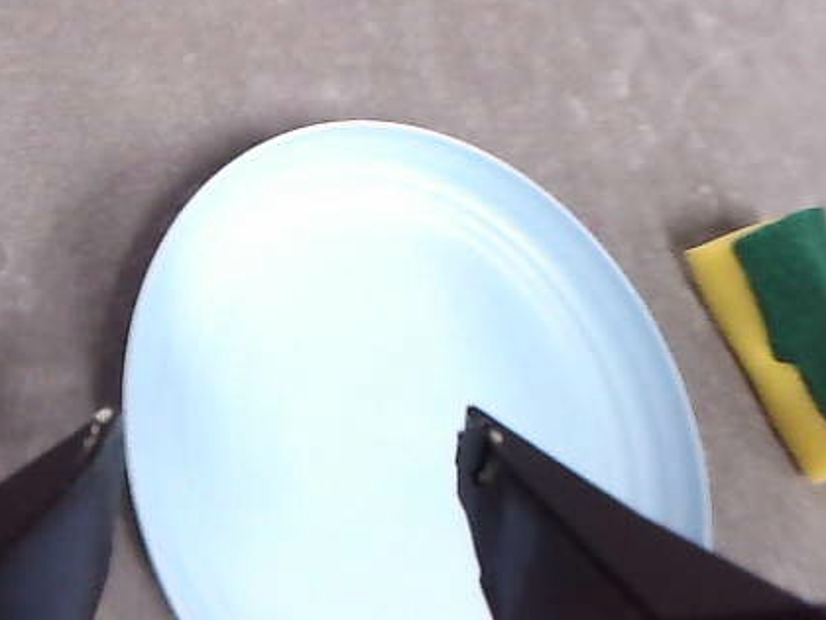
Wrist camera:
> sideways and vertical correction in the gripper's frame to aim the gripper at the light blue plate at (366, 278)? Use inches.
1.0 right, then 1.7 down
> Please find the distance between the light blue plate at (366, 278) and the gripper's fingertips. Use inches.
7.3
